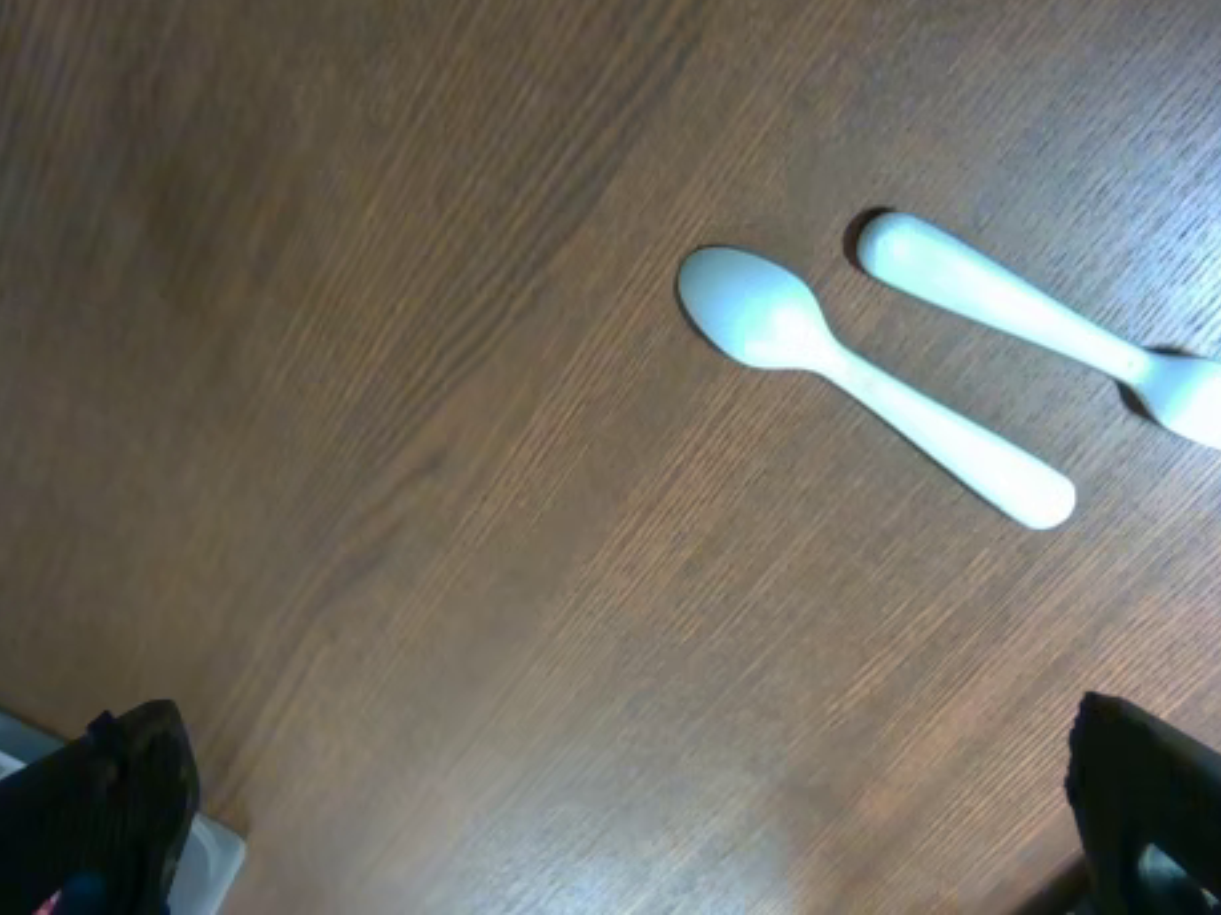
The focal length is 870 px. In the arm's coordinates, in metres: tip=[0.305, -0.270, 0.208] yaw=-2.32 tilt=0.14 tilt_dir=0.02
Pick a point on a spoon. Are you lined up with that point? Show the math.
Spoon: at (751, 301)
Spot straight below the gripper: (674, 333)
Offset right in the image ≈ 0.025 m
Offset up in the image ≈ 0.013 m
Image right, in the arm's axes = (cos(yaw), sin(yaw)) = (cos(-2.32), sin(-2.32)) = (-0.681, -0.732)
Image up, in the arm's axes = (-sin(yaw), cos(yaw)) = (0.732, -0.681)
Move = offset right × image right + offset up × image up = 0.025 × (-0.681, -0.732) + 0.013 × (0.732, -0.681) = (-0.008, -0.027) m
Target = tip + move = (0.305, -0.270) + (-0.008, -0.027) = (0.297, -0.297) m
Length of the move = √((-0.008)² + (-0.027)²) = 0.028 m
Lined up (within 0.02 m)? 0.028 ≥ 0.02, so no
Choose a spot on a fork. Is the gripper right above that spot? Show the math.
Fork: at (1211, 405)
Spot straight below the gripper: (674, 333)
Offset right in the image ≈ 0.174 m
Offset up in the image ≈ -0.017 m
Image right, in the arm's axes = (cos(yaw), sin(yaw)) = (cos(-2.32), sin(-2.32)) = (-0.681, -0.732)
Image up, in the arm's axes = (-sin(yaw), cos(yaw)) = (0.732, -0.681)
Move = offset right × image right + offset up × image up = 0.174 × (-0.681, -0.732) + (-0.017) × (0.732, -0.681) = (-0.131, -0.116) m
Target = tip + move = (0.305, -0.270) + (-0.131, -0.116) = (0.174, -0.386) m
Length of the move = √((-0.131)² + (-0.116)²) = 0.175 m
Lined up (within 0.02 m)? 0.175 ≥ 0.02, so no
